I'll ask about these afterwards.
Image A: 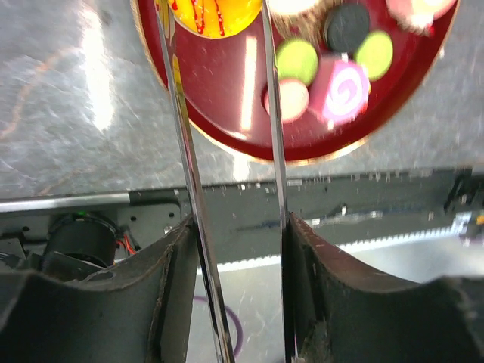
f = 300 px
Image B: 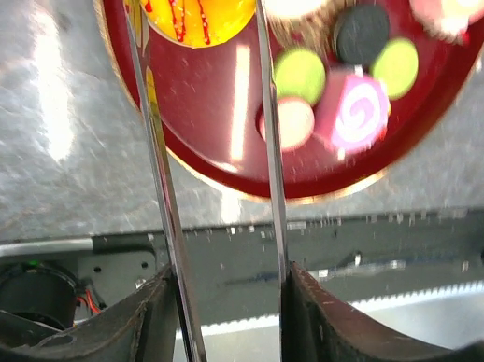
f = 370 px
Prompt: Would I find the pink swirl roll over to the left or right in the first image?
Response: right

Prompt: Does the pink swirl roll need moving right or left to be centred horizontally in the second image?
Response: left

